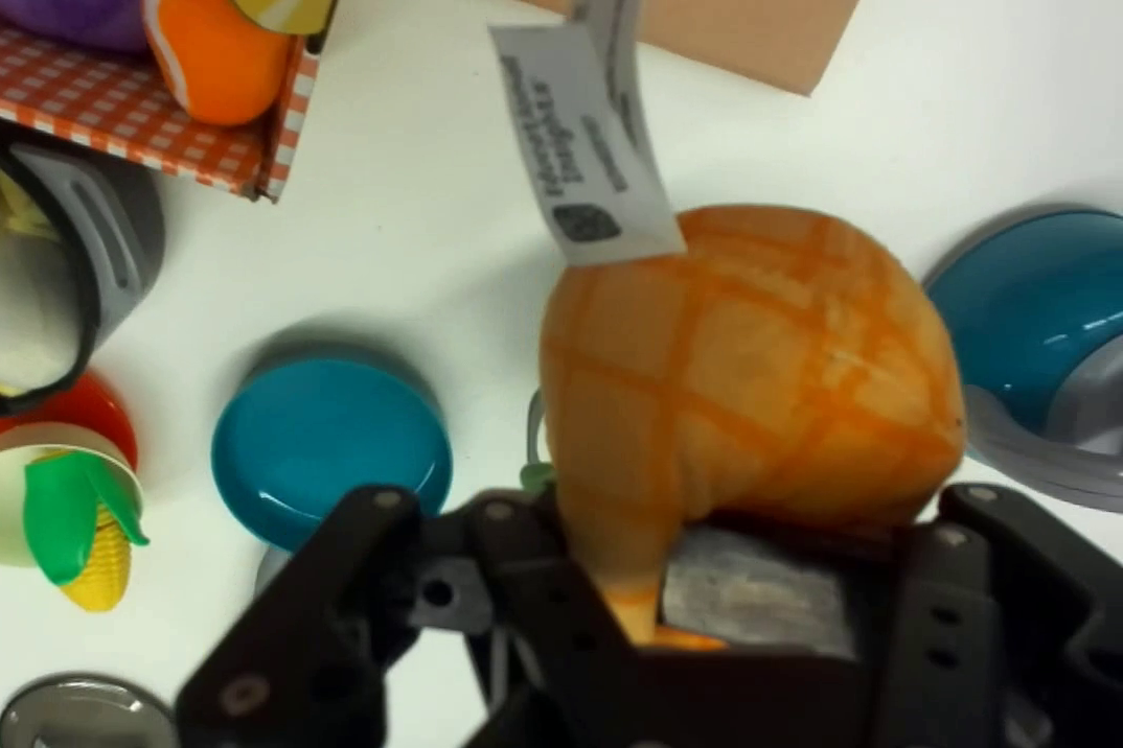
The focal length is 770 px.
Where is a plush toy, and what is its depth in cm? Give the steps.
Position in the image: (753, 384)
Edge pixels: (557, 495), (922, 294)
Size in the image = √((922 - 557)² + (495 - 294)²) = 417 px
Actual size ≈ 6.7 cm
Depth = focal length × actual size / size in the image = 770 × 6.7 / 417 = 12.4 cm
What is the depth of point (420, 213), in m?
0.335
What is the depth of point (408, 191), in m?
0.331
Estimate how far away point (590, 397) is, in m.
0.124
